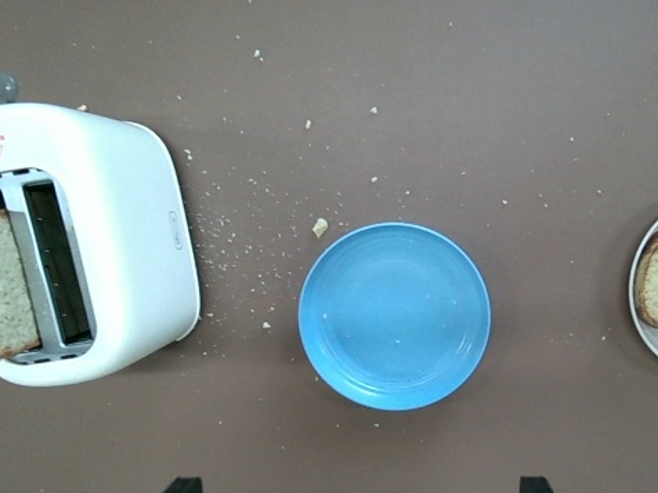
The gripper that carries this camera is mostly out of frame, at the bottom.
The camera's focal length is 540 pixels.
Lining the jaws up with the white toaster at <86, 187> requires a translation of 0.227 m to the left and 0.116 m up.
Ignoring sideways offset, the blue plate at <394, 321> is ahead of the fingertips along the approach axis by 0.407 m.
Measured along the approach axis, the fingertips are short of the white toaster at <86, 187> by 0.251 m.
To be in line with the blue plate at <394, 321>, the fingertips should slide 0.007 m to the right.
